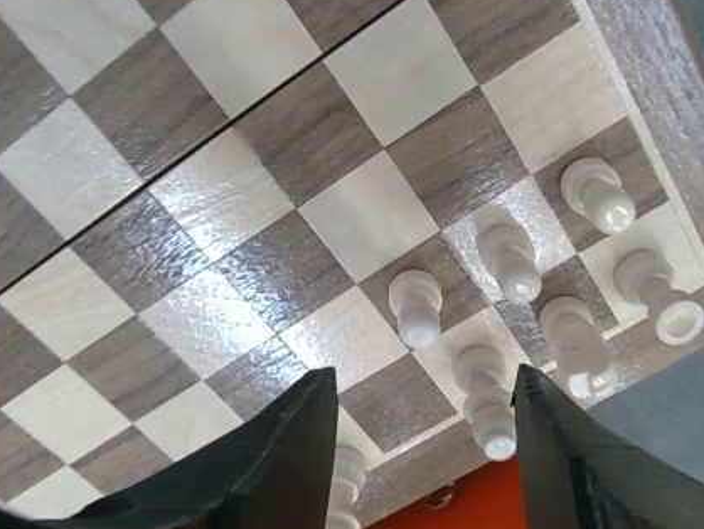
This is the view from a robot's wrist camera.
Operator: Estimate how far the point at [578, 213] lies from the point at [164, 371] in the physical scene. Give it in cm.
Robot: about 13.8 centimeters
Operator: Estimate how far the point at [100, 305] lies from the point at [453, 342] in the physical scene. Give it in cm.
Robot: about 11.0 centimeters
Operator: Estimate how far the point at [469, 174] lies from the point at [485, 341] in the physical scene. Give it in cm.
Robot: about 5.6 centimeters
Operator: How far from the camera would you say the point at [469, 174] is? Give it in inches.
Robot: about 7.3 inches
